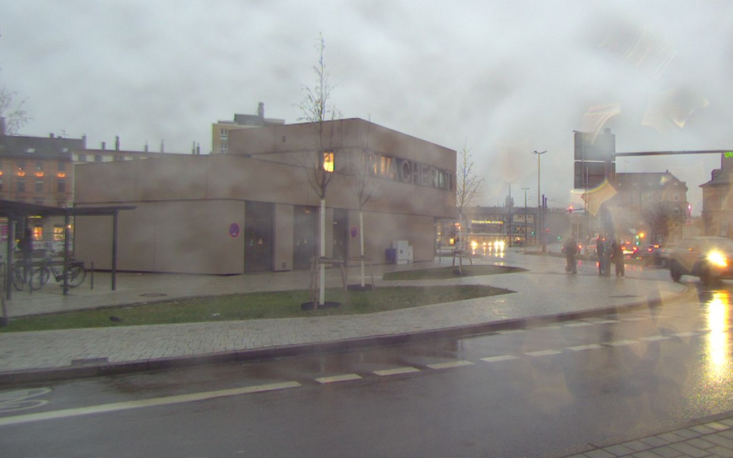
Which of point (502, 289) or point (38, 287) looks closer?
point (502, 289)

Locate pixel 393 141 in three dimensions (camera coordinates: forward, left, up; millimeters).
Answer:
(34906, -1638, 4930)

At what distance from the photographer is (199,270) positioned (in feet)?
80.2

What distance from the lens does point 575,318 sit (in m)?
10.1

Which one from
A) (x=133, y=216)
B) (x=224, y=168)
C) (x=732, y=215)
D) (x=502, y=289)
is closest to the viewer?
(x=502, y=289)

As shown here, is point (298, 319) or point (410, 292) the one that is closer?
point (298, 319)

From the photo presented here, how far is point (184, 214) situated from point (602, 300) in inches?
699

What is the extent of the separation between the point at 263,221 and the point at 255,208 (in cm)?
108

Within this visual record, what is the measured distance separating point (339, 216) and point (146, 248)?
9239 millimetres

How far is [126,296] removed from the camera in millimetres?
16995

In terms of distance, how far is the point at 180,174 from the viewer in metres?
25.0

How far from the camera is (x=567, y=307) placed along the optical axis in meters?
11.0

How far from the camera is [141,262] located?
2624 centimetres

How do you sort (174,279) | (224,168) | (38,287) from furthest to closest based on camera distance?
(224,168), (174,279), (38,287)

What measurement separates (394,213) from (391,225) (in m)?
0.85

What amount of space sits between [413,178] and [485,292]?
22614 millimetres

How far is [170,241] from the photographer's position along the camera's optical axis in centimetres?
2538

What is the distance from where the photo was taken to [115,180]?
89.0ft

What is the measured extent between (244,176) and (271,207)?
2161mm

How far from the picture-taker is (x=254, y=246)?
84.9ft

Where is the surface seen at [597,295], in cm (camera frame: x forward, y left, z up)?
(1330, -539, -149)

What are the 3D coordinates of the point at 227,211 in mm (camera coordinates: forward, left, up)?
(24058, 5291, 655)

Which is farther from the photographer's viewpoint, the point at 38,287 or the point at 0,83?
the point at 38,287
